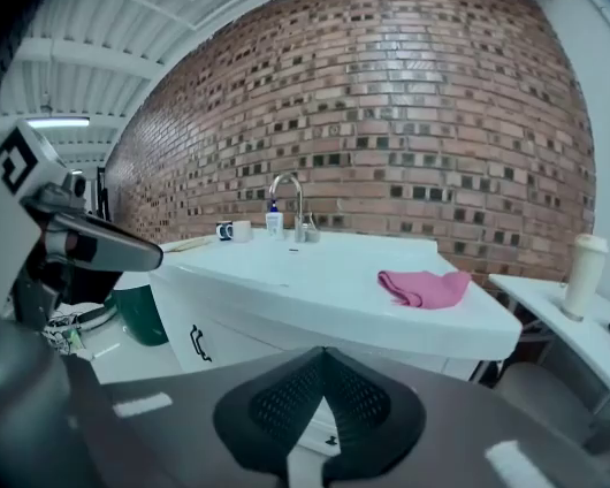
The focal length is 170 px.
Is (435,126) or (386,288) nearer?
(386,288)

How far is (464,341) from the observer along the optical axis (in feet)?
0.40

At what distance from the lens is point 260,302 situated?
23.8cm

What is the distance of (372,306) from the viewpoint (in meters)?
0.18

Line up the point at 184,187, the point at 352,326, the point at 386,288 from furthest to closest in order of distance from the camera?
1. the point at 184,187
2. the point at 386,288
3. the point at 352,326

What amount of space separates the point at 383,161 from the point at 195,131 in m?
1.17

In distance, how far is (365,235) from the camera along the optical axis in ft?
2.10

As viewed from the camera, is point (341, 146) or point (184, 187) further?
point (184, 187)

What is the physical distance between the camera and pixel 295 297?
0.21 metres

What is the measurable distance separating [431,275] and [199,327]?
599 mm

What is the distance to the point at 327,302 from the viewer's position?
0.20m

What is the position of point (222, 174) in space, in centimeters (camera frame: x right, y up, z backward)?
(-45.7, 38.6, -90.8)

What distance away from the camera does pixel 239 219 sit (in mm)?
902

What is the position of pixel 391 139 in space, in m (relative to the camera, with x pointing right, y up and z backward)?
(0.304, 0.388, -0.540)

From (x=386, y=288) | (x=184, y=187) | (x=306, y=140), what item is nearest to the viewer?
(x=386, y=288)

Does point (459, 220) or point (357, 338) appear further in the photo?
point (459, 220)

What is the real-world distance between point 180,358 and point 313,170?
1.01 meters

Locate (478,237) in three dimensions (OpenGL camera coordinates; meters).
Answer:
(0.623, 0.038, -0.452)

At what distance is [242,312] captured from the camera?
0.31 meters

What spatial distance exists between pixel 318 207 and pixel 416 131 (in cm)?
47.4

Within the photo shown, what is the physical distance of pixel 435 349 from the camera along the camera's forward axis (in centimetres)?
13.7

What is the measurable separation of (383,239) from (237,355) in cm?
58.6

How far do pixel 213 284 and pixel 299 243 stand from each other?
436mm
